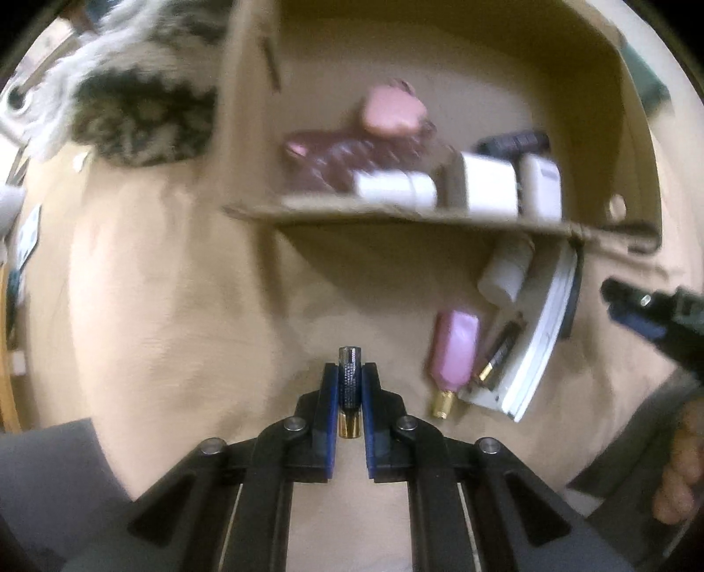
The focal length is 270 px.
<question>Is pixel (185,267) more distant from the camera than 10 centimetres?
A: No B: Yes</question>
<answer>B: Yes</answer>
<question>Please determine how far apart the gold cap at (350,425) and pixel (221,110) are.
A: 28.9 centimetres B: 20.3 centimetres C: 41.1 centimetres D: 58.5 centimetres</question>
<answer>B: 20.3 centimetres</answer>
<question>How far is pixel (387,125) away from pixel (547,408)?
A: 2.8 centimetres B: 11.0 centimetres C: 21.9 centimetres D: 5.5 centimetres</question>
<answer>C: 21.9 centimetres</answer>
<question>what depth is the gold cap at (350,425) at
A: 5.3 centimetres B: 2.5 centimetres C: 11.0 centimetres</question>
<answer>C: 11.0 centimetres</answer>
